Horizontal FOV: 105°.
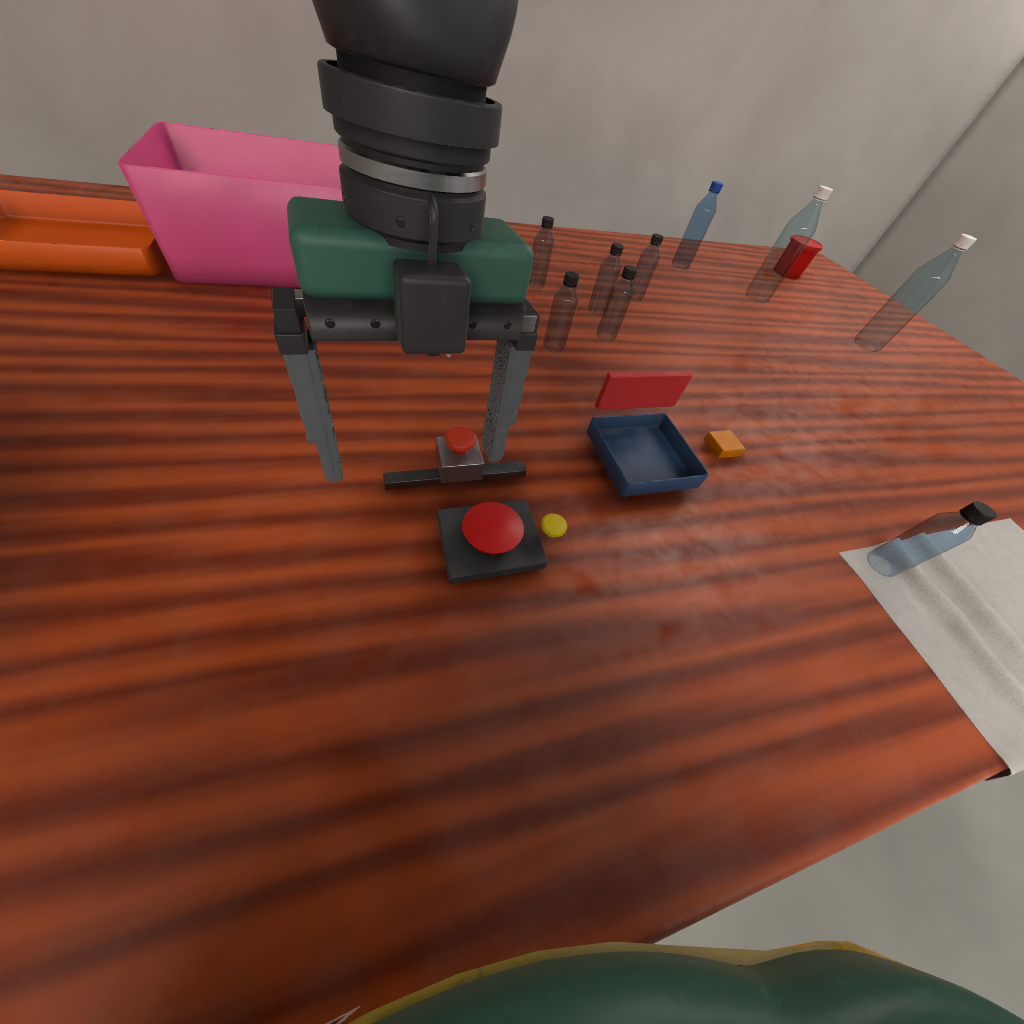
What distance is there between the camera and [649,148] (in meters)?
1.348

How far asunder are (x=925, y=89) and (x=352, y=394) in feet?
7.808

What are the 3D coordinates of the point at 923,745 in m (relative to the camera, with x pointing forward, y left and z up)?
(0.397, -0.421, -0.239)

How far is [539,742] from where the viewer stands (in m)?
0.344

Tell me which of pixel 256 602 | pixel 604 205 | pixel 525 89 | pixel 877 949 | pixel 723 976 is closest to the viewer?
pixel 723 976

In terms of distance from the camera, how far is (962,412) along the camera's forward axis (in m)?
0.848

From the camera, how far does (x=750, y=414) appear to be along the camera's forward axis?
710 millimetres

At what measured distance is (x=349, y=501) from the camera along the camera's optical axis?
0.462 metres

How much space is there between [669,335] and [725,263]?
1.951ft

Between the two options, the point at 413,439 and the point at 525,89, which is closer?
the point at 413,439

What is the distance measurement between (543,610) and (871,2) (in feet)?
7.012

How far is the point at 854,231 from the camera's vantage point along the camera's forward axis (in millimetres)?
1808

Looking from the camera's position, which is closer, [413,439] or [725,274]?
[413,439]

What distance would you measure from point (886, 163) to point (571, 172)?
138.3cm

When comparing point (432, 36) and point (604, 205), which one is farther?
point (604, 205)

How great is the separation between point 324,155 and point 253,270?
29.5cm

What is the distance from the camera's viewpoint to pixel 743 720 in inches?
15.07

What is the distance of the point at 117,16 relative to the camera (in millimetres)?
889

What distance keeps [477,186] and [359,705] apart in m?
0.373

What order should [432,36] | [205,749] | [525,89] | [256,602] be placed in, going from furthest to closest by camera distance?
[525,89]
[256,602]
[205,749]
[432,36]

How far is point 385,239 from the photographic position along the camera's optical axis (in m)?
0.168

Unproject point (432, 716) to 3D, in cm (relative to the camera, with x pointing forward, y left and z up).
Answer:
(34.2, 7.0, -18.1)

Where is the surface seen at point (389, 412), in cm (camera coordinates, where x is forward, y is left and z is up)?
(56.3, 17.8, 14.5)
